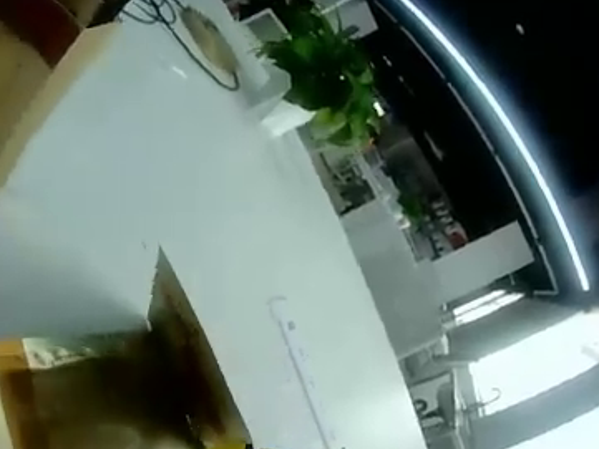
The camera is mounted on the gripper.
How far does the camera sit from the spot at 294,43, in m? The depth is 0.673 meters.
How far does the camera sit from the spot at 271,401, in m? The depth is 0.347 meters.
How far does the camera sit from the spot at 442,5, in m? The depth is 3.187 meters.
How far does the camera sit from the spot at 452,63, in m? The depth is 3.932 meters.
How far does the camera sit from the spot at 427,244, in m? The depth is 5.553 meters.
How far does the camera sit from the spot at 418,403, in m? The depth is 2.116 meters.
